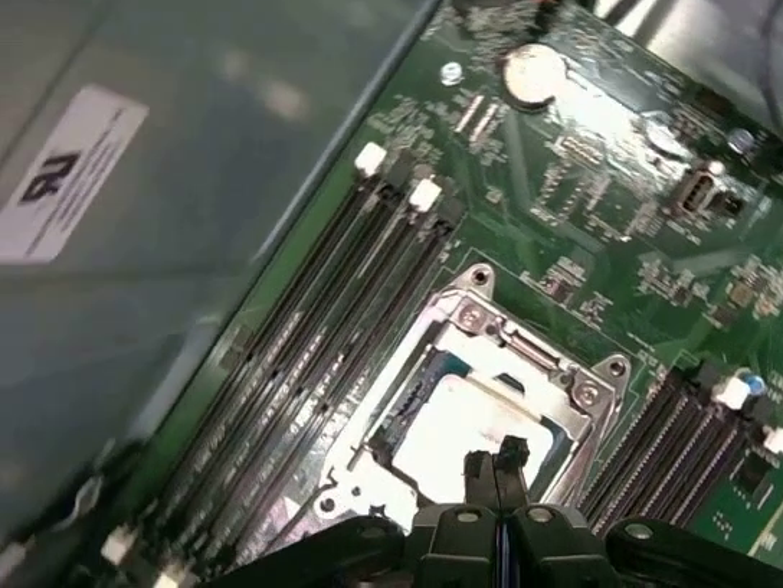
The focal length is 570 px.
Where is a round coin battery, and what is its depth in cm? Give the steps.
Position in the image: (528, 74)
Edge pixels: (533, 43), (533, 110)
Apparent size = 110 − 43 = 67 px
Real size ≈ 2.2 cm
Depth = focal length × real size / apparent size = 570 × 2.2 / 67 = 18.7 cm
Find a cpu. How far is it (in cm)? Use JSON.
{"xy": [456, 422], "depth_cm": 18.9}
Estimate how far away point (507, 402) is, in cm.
19.0
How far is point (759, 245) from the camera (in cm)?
19.6
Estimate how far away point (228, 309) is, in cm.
19.3
